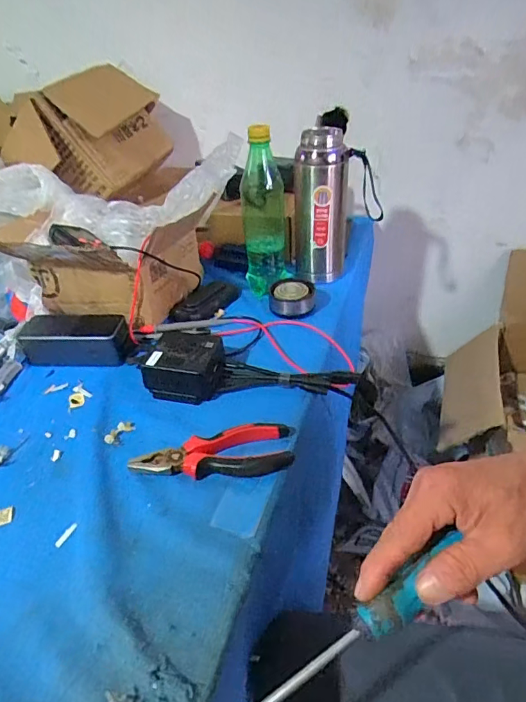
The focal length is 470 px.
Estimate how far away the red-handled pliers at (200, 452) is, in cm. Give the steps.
Edge pixels: (127, 462), (294, 456)
Actual span across the line of sight ≈ 16.4 cm
Span in the image = √((294 - 127)² + (462 - 456)²) = 167 px
Depth = focal length · actual span / span in the image = 470 · 16.4 / 167 = 46.2 cm
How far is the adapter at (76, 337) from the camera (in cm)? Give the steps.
Edge pixels: (16, 340), (133, 342)
Actual span across the line of sight ≈ 15.6 cm
Span in the image = √((133 - 16)² + (342 - 340)²) = 117 px
Depth = focal length · actual span / span in the image = 470 · 15.6 / 117 = 62.7 cm
